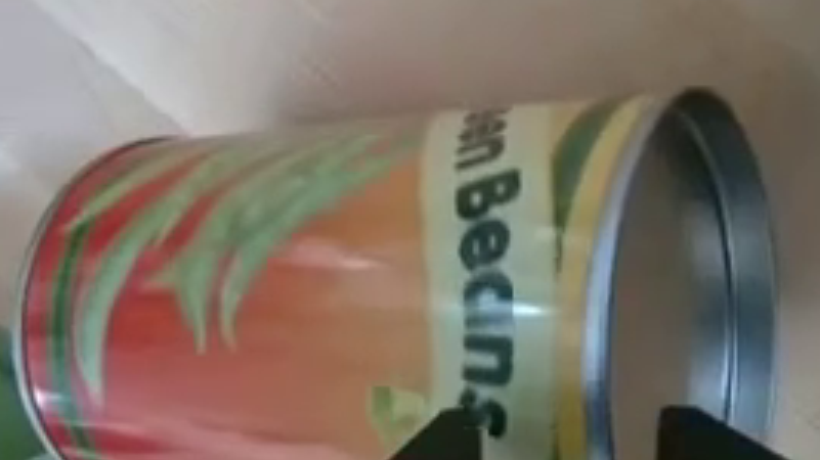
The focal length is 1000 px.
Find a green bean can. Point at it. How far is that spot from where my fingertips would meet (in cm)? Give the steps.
Where the fingertips would meet: at (586, 457), depth ~ 10.9 cm
Green bean can: at (382, 326), depth ~ 11.6 cm
Ahead = object depth - fingertip depth = 11.6 - 10.9 = 0.7 cm
Right of the fingertips ~ -2.3 cm
Down from the fingertips ~ -1.4 cm
Straight-line distance = sqrt(ahead**2 + right**2 + down**2) = sqrt(0.7**2 + (-2.3)**2 + (-1.4)**2) = 2.8 cm
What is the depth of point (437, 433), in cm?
9.6
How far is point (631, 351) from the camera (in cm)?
12.0
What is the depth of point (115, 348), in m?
0.138
